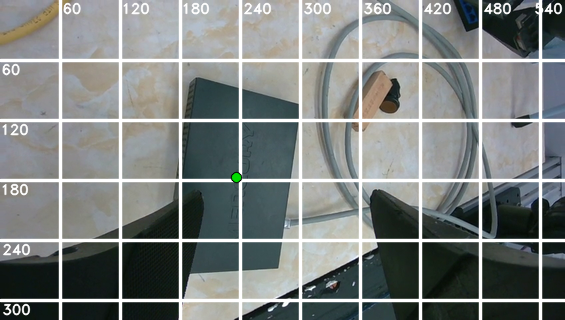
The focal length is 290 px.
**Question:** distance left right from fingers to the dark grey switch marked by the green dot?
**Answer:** Left by 4.4 centimetres.

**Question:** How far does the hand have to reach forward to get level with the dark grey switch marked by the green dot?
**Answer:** 6.8 centimetres.

